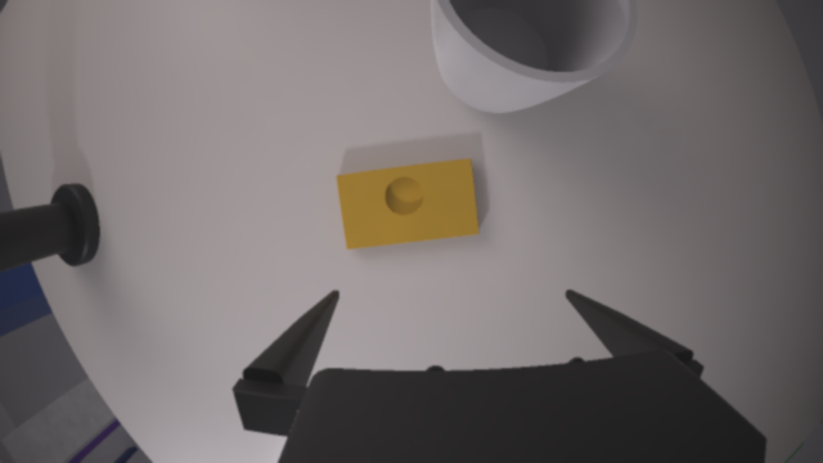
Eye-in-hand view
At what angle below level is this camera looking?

81 degrees.

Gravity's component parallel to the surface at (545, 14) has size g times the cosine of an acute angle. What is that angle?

5 degrees.

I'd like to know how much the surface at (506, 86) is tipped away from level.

89 degrees.

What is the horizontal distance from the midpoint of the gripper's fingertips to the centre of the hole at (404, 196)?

50 mm.

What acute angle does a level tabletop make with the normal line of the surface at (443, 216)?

90 degrees.

